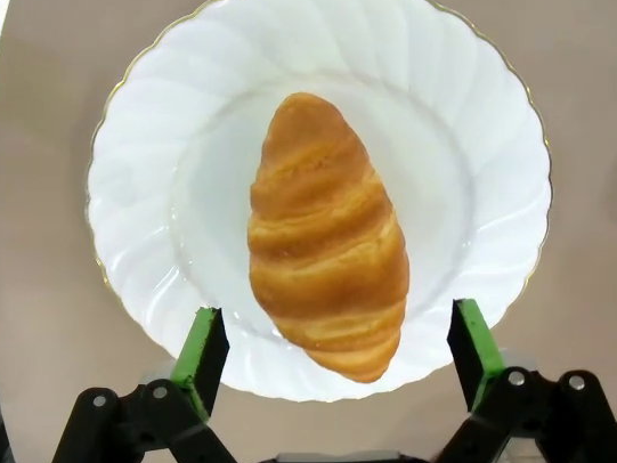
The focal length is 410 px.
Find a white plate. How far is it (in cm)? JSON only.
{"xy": [487, 124], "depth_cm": 16.5}
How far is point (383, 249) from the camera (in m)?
0.156
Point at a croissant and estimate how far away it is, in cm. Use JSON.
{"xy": [329, 236], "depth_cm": 15.0}
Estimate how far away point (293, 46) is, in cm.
15.1
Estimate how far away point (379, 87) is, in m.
0.159
